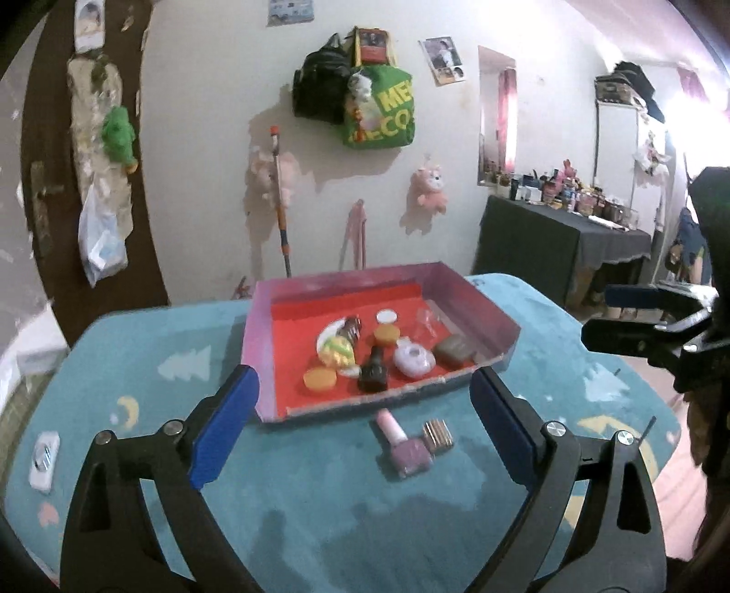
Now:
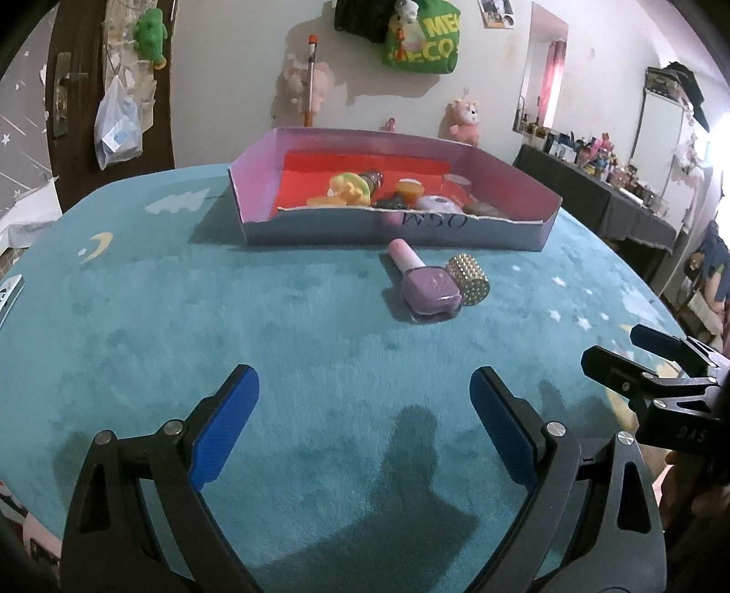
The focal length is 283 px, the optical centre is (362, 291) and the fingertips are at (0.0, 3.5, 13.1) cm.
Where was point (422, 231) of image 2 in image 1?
[400, 397]
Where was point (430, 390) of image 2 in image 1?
[416, 526]
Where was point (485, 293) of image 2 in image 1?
[452, 446]
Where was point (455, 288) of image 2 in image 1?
[428, 455]
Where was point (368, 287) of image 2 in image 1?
[365, 455]
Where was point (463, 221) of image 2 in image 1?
[433, 387]
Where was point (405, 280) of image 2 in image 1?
[392, 453]
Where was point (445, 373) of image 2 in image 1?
[426, 515]
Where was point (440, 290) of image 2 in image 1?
[417, 460]
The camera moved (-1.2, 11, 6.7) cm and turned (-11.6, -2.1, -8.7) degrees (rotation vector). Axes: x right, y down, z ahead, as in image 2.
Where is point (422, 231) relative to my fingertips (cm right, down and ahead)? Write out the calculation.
In image 1: (400, 397)
Lens distortion: too large to triangulate
Depth by eye ≈ 23.0 cm
Right of the camera ≈ 5.0 cm
Down from the camera ≈ -5.0 cm
From the fingertips = (right, down, depth) - fingertips = (5.0, -5.0, 23.0) - (0.0, 3.5, 13.1) = (5.0, -8.5, 9.9) cm
Would the fingertips close on that exact spot? no
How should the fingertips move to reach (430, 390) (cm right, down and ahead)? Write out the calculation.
In image 1: (416, 526)
Lens distortion: too large to triangulate
Depth by eye ≈ 13.7 cm
Right of the camera ≈ 3.5 cm
Down from the camera ≈ 5.1 cm
From the fingertips = (right, down, depth) - fingertips = (3.5, 5.1, 13.7) - (0.0, 3.5, 13.1) = (3.5, 1.6, 0.6) cm
Would the fingertips close on that exact spot? maybe
